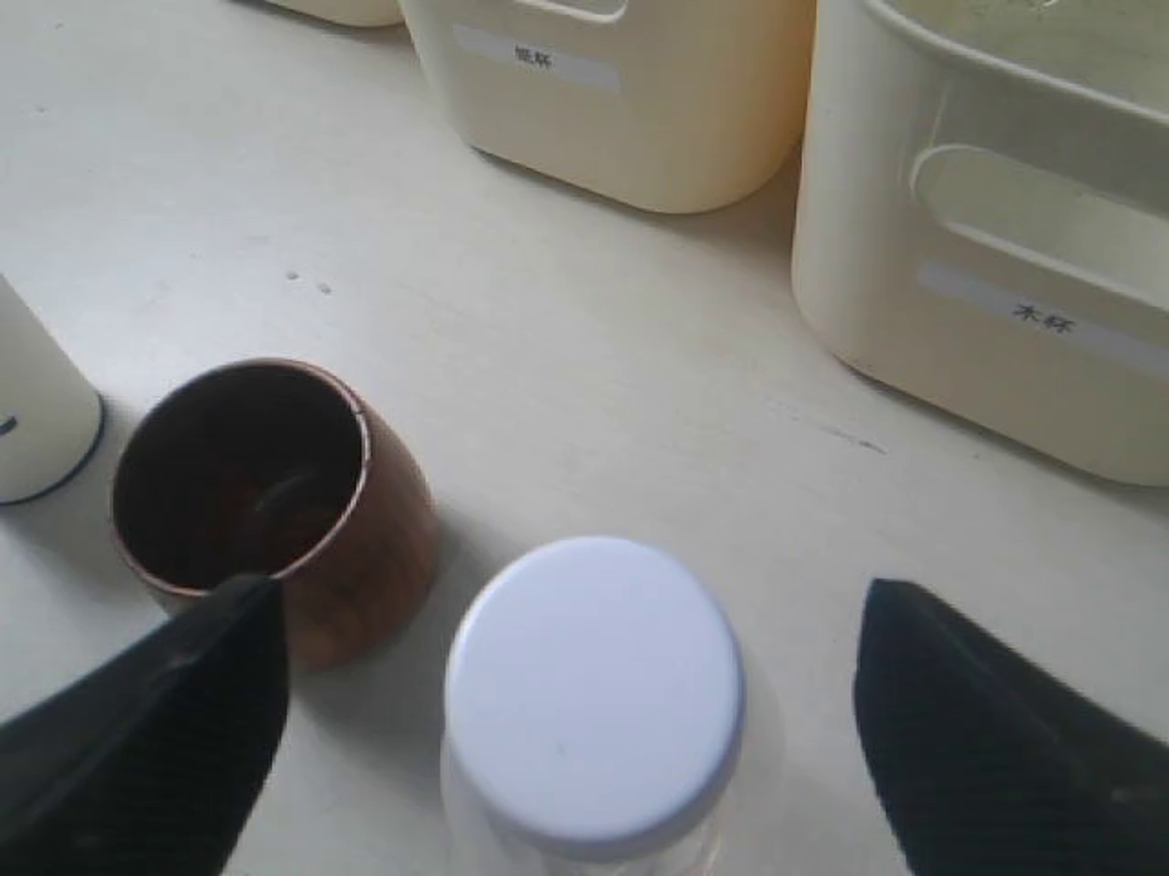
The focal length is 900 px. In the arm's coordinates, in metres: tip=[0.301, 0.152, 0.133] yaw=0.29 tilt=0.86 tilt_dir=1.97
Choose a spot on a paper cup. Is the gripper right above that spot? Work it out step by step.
Paper cup: at (28, 417)
Spot straight below the gripper: (577, 639)
Gap right in the picture ~ -0.189 m
Gap up in the picture ~ 0.102 m
Picture right, in the arm's axes = (cos(yaw), sin(yaw)) = (cos(0.29), sin(0.29)) = (0.958, 0.286)
Picture up, in the arm's axes = (-sin(yaw), cos(yaw)) = (-0.286, 0.958)
Move = gap right * picture right + gap up * picture up = -0.189 * (0.958, 0.286) + 0.102 * (-0.286, 0.958) = (-0.210, 0.044) m
Target = tip + move = (0.301, 0.152) + (-0.210, 0.044) = (0.091, 0.196) m
Distance to move = sqrt((-0.210)**2 + 0.044**2) = 0.215 m
Lined up (within 0.02 m)? 0.215 >= 0.02, so no
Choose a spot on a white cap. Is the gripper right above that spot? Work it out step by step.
White cap: at (598, 687)
Spot straight below the gripper: (577, 639)
Gap right in the picture ~ 0.002 m
Gap up in the picture ~ -0.007 m
Picture right, in the arm's axes = (cos(yaw), sin(yaw)) = (cos(0.29), sin(0.29)) = (0.958, 0.286)
Picture up, in the arm's axes = (-sin(yaw), cos(yaw)) = (-0.286, 0.958)
Move = gap right * picture right + gap up * picture up = 0.002 * (0.958, 0.286) + (-0.007) * (-0.286, 0.958) = (0.004, -0.006) m
Target = tip + move = (0.301, 0.152) + (0.004, -0.006) = (0.305, 0.146) m
Distance to move = sqrt(0.004**2 + (-0.006)**2) = 0.007 m
Lined up (within 0.02 m)? 0.007 < 0.02, so yes
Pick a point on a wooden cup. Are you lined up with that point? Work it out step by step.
Wooden cup: at (276, 502)
Spot straight below the gripper: (577, 639)
Gap right in the picture ~ -0.106 m
Gap up in the picture ~ 0.074 m
Picture right, in the arm's axes = (cos(yaw), sin(yaw)) = (cos(0.29), sin(0.29)) = (0.958, 0.286)
Picture up, in the arm's axes = (-sin(yaw), cos(yaw)) = (-0.286, 0.958)
Move = gap right * picture right + gap up * picture up = -0.106 * (0.958, 0.286) + 0.074 * (-0.286, 0.958) = (-0.123, 0.041) m
Target = tip + move = (0.301, 0.152) + (-0.123, 0.041) = (0.178, 0.193) m
Distance to move = sqrt((-0.123)**2 + 0.041**2) = 0.130 m
Lined up (within 0.02 m)? 0.130 >= 0.02, so no
